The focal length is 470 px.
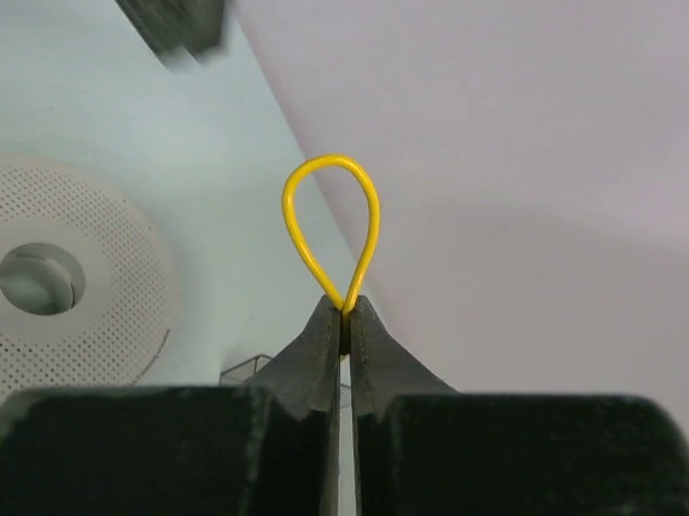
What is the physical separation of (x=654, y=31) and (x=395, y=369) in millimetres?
572

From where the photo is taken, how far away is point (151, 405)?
0.034 m

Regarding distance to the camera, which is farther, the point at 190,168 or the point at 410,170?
the point at 410,170

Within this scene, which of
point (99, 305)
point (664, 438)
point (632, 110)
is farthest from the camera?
point (632, 110)

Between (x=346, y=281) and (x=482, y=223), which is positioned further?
(x=346, y=281)

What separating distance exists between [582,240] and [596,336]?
121mm

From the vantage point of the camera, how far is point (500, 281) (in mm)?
623

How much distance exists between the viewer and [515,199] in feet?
1.945

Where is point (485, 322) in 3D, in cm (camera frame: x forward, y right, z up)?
(64.4, 19.3, -8.8)

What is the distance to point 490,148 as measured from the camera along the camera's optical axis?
0.598 meters

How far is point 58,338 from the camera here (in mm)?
318

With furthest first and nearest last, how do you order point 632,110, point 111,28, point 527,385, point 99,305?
point 527,385
point 111,28
point 632,110
point 99,305

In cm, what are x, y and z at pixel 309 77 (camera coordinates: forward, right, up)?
(72.4, -5.4, 27.9)

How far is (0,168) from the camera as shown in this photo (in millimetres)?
335

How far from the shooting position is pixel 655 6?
0.482m

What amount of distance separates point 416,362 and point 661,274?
1.808 feet

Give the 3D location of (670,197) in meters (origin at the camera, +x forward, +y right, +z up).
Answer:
(0.506, 0.356, 0.067)

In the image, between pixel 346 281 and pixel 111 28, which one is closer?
pixel 111 28

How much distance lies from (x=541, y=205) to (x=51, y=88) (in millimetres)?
555

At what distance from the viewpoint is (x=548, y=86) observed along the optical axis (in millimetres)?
550

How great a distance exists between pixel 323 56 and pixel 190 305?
43.6 centimetres

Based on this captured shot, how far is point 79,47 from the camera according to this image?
50.7 centimetres

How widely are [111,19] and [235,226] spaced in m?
0.289
